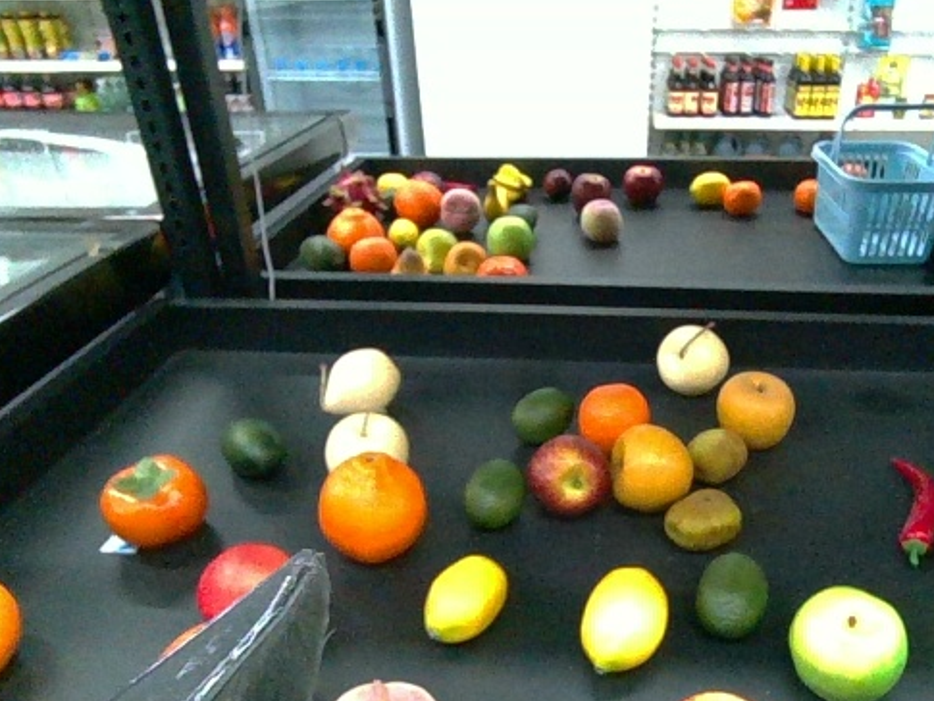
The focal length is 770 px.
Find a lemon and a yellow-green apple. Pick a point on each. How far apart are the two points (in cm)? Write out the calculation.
Lemon: pixel (624, 617), depth ≈ 58.5 cm
Yellow-green apple: pixel (846, 646), depth ≈ 55.6 cm
Difference across the image ≈ 16.0 cm
Depth difference = 58.5 − 55.6 = 2.9 cm
Distance = √(difference across the image² + depth difference²) = √(16.0² + 2.9²) = 16.3 cm
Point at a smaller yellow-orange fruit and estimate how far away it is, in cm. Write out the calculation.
Pixel: (467, 599)
Opposite edges: (428, 636), (500, 564)
Size in pixels = √((500 − 428)² + (636 − 564)²) = 102 px
True size ≈ 8.2 cm
Depth = focal length × true size / size in pixels = 770 × 8.2 / 102 = 61.9 cm
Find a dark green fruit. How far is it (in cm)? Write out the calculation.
Pixel: (730, 596)
Opposite edges: (724, 639), (741, 554)
Size in pixels = √((741 − 724)² + (639 − 554)²) = 87 px
True size ≈ 7.2 cm
Depth = focal length × true size / size in pixels = 770 × 7.2 / 87 = 63.7 cm
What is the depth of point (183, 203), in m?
0.991
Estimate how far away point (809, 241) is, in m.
1.551
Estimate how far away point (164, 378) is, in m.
1.005
